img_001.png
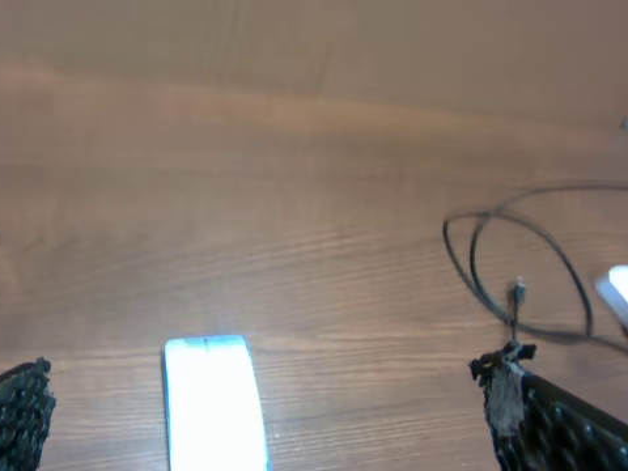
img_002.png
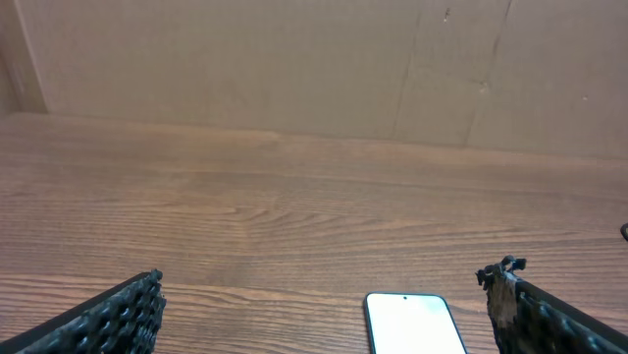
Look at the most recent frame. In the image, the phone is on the right.
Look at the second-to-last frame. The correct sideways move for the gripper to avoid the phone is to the right.
